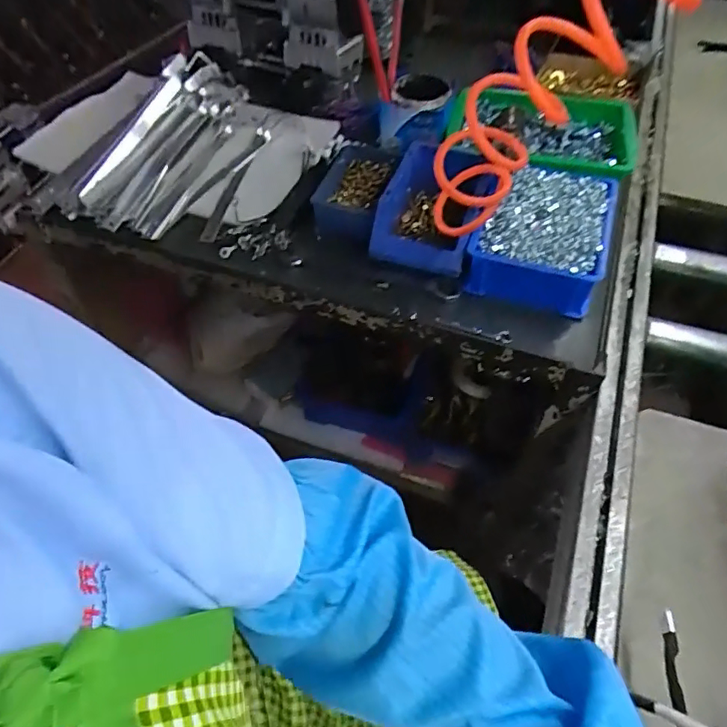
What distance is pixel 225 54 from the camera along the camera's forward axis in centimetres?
97.3

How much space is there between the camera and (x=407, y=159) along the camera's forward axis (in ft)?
2.309

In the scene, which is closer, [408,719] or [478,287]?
[408,719]

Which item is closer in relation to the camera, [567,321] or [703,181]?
[567,321]

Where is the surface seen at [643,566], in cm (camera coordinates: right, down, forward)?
(24.0, 17.4, 46.7)

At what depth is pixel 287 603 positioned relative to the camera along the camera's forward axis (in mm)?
285

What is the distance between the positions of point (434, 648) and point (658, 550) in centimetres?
29.5

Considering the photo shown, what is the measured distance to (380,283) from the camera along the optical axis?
0.668m

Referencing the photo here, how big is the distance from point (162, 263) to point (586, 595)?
0.621 meters

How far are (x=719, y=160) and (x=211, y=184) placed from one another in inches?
37.27

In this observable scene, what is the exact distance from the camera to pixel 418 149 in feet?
2.333

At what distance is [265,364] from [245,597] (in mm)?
783

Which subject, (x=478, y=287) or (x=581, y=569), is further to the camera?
(x=478, y=287)

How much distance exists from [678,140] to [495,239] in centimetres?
71.7

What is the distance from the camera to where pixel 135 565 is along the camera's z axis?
198 millimetres

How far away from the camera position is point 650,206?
2.509 ft

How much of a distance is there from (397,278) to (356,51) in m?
0.461

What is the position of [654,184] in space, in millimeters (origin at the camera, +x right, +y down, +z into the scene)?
(422, -260, 792)

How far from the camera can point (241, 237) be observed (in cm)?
70.7

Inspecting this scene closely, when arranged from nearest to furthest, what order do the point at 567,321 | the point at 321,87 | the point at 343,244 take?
1. the point at 567,321
2. the point at 343,244
3. the point at 321,87

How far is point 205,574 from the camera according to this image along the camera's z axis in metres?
0.235

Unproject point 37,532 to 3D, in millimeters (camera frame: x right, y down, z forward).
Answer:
(-98, 51, 164)

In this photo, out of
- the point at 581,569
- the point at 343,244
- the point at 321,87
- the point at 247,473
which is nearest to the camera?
the point at 247,473
